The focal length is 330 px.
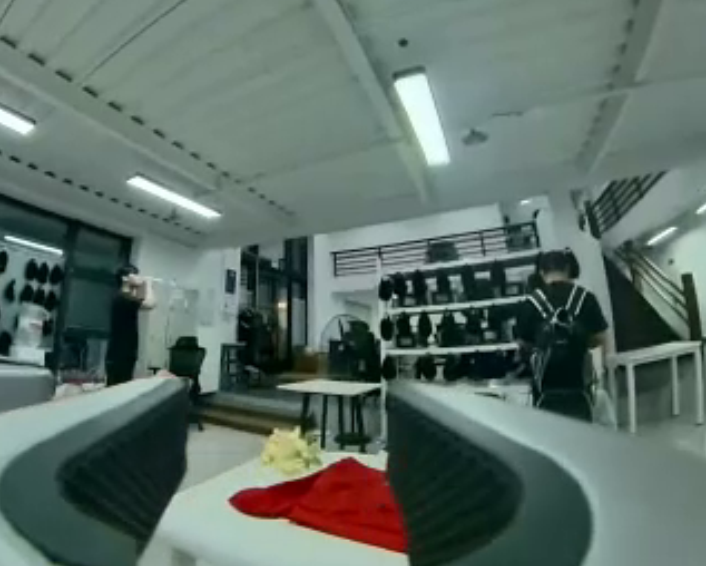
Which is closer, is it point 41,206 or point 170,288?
point 41,206

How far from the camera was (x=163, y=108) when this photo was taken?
213.7 cm

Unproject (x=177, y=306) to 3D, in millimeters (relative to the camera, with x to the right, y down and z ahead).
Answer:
(-2488, 406, 4438)

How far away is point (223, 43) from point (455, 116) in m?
1.968

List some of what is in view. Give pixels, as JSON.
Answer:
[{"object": "table", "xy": [259, 560]}]

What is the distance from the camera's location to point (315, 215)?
4692 mm

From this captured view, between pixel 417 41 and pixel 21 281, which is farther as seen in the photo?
pixel 21 281

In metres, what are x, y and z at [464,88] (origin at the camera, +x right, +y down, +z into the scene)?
(0.911, -1.436, 2.315)

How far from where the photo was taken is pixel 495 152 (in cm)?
332.0

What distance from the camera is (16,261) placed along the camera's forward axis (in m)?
2.783

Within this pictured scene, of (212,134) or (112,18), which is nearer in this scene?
(112,18)

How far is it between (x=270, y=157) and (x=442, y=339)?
8.213ft

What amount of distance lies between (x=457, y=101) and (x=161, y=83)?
230.5 centimetres

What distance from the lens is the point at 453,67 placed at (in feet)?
6.846

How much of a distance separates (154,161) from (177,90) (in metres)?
1.229

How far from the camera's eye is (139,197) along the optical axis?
3702mm

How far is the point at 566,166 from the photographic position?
142.78 inches

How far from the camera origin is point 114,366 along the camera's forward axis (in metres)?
2.891
